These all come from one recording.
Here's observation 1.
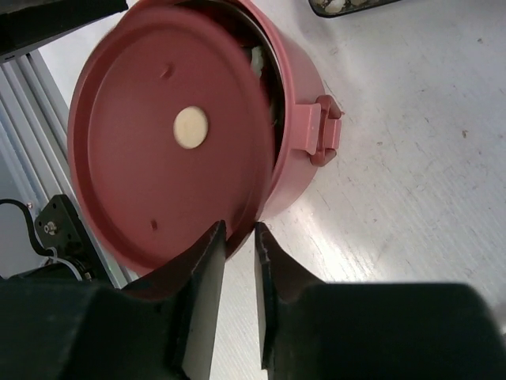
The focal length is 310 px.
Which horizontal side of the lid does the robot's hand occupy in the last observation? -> right
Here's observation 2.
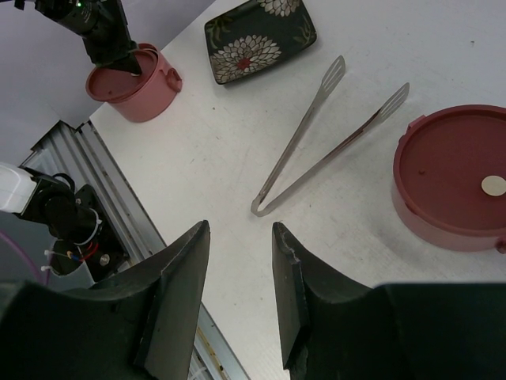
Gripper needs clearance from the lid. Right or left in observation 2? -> left
